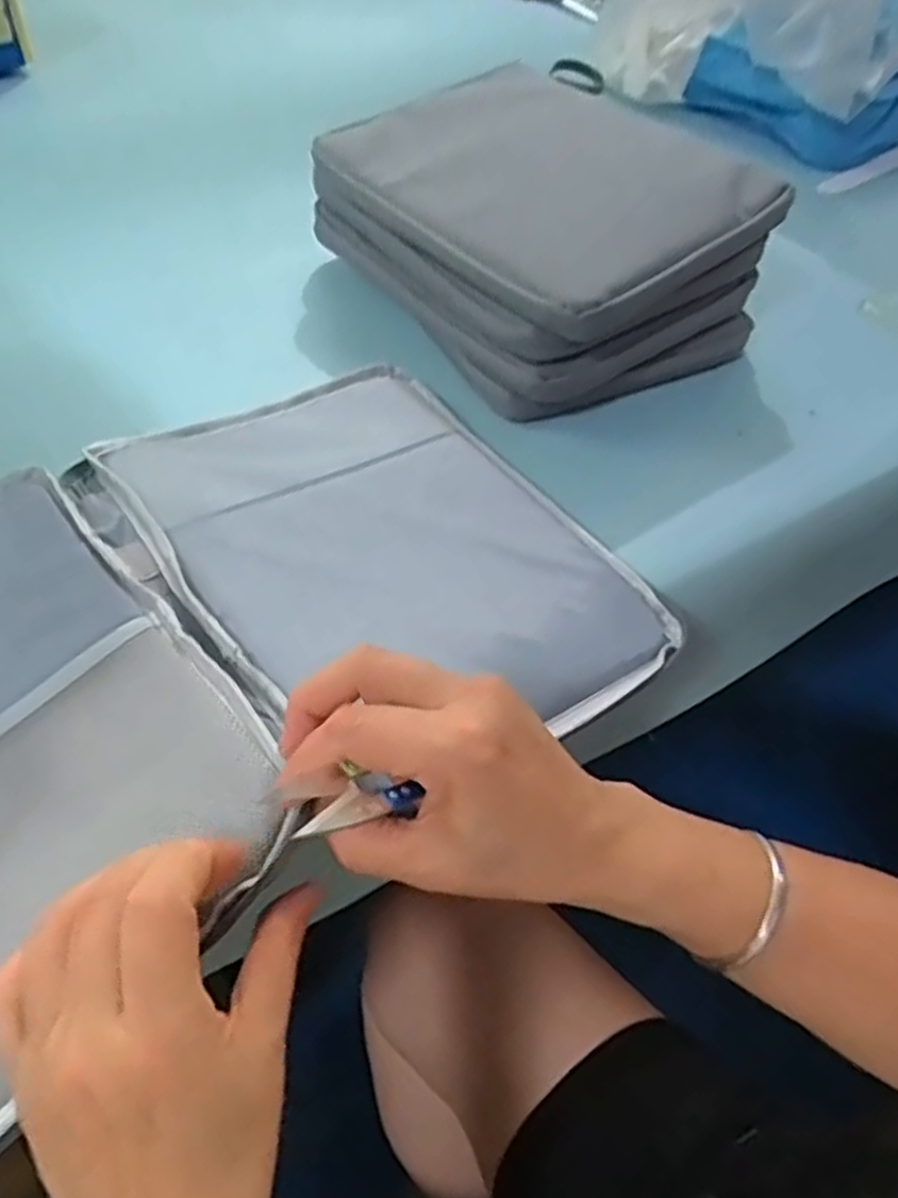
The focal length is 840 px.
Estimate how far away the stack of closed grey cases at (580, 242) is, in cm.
58.5
